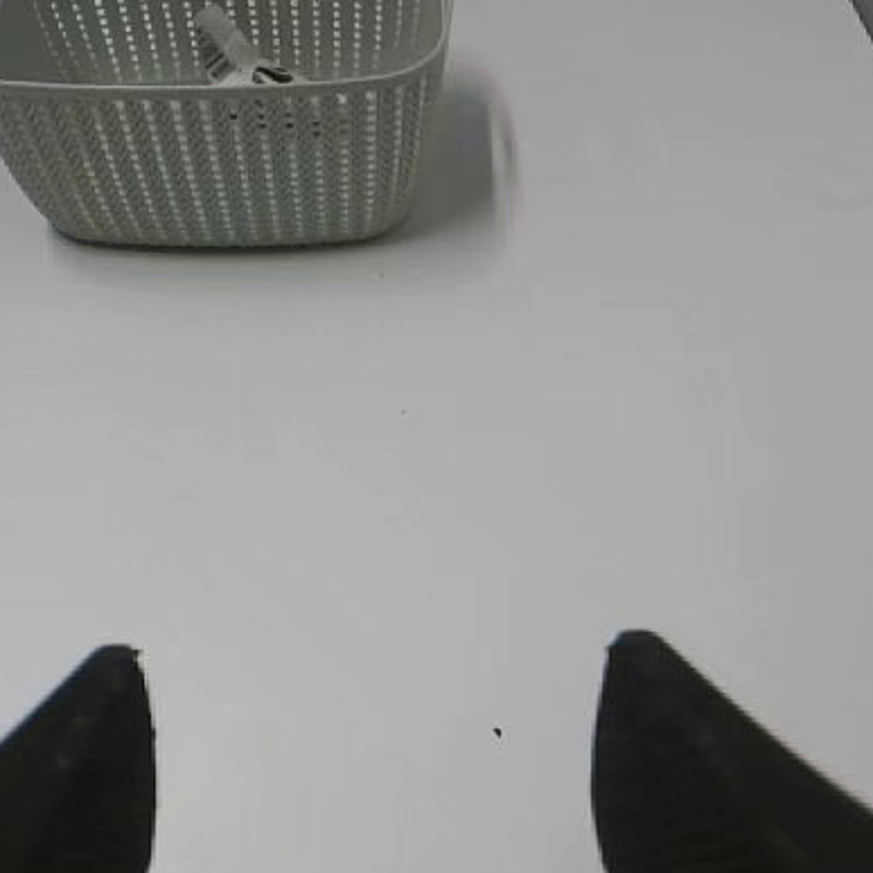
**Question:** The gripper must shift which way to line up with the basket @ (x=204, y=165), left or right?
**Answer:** Looks like left.

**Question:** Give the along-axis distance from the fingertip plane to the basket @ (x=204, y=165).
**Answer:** 376 millimeters more.

